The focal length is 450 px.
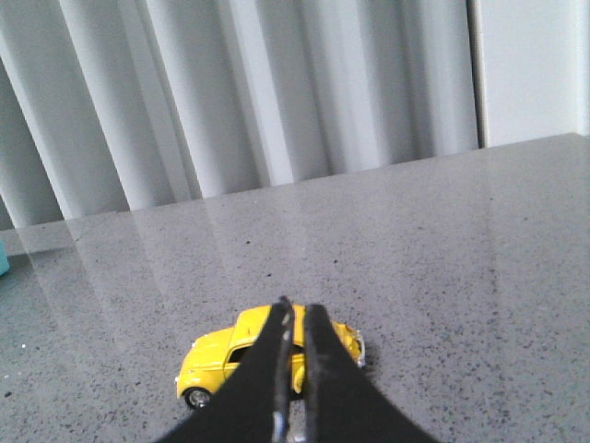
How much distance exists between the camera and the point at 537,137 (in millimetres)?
602

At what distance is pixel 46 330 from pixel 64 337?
29 millimetres

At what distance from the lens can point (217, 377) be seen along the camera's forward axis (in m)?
0.25

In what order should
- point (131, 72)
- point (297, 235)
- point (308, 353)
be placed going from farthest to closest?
point (131, 72) > point (297, 235) > point (308, 353)

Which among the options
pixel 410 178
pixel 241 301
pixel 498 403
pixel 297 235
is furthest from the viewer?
pixel 410 178

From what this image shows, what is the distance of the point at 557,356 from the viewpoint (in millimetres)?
237

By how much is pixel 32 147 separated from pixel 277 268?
1.753 ft

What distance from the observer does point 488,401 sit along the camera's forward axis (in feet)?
0.72

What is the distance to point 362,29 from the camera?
589 mm

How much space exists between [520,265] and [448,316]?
0.08 metres

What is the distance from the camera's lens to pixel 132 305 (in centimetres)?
39.7

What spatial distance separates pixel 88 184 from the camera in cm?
72.2

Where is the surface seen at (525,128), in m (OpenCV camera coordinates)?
(0.299, -0.110, 0.601)

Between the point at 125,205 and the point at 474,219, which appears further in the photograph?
the point at 125,205

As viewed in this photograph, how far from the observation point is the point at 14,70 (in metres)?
0.65

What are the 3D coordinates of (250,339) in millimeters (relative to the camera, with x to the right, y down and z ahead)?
(-26, 69, 246)

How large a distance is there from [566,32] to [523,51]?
5.1 centimetres

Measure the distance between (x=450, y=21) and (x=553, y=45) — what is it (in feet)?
0.42

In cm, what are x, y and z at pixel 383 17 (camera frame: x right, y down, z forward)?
(10.9, -25.2, 58.8)

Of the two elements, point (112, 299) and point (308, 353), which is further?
point (112, 299)

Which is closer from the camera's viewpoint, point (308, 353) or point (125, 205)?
point (308, 353)

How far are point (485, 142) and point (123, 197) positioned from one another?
55.6cm

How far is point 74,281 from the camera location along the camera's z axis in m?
0.48
